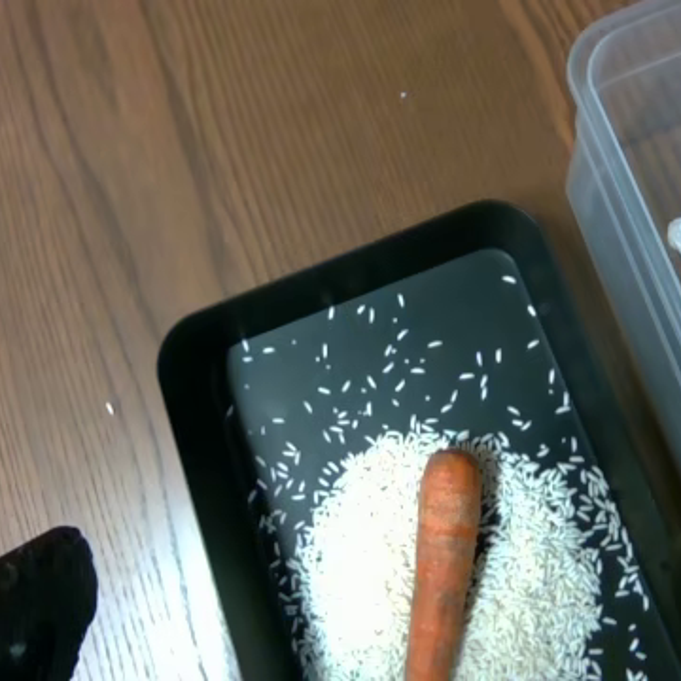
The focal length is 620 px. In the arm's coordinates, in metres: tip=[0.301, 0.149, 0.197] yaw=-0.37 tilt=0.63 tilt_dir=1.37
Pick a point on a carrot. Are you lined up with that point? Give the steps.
Carrot: at (451, 492)
Spot straight below the gripper: (424, 485)
Offset right in the picture ≈ 0.012 m
Offset up in the picture ≈ -0.003 m
Picture right, in the arm's axes = (cos(yaw), sin(yaw)) = (cos(-0.37), sin(-0.37)) = (0.932, -0.362)
Picture up, in the arm's axes = (-sin(yaw), cos(yaw)) = (0.362, 0.932)
Move = offset right × picture right + offset up × picture up = 0.012 × (0.932, -0.362) + (-0.003) × (0.362, 0.932) = (0.010, -0.007) m
Goal = tip + move = (0.301, 0.149) + (0.010, -0.007) = (0.311, 0.142) m
Length of the move = √(0.010² + (-0.007)²) = 0.012 m
Lined up (within 0.02 m)? 0.012 < 0.02, so yes
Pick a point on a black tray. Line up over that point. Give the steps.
Black tray: at (441, 263)
Spot straight below the gripper: (424, 485)
Offset right in the picture ≈ 0.008 m
Offset up in the picture ≈ 0.107 m
Picture right, in the arm's axes = (cos(yaw), sin(yaw)) = (cos(-0.37), sin(-0.37)) = (0.932, -0.362)
Picture up, in the arm's axes = (-sin(yaw), cos(yaw)) = (0.362, 0.932)
Move = offset right × picture right + offset up × picture up = 0.008 × (0.932, -0.362) + 0.107 × (0.362, 0.932) = (0.046, 0.097) m
Goal = tip + move = (0.301, 0.149) + (0.046, 0.097) = (0.347, 0.246) m
Length of the move = √(0.046² + 0.097²) = 0.107 m
Already lined up (within 0.02 m)? 0.107 ≥ 0.02, so no
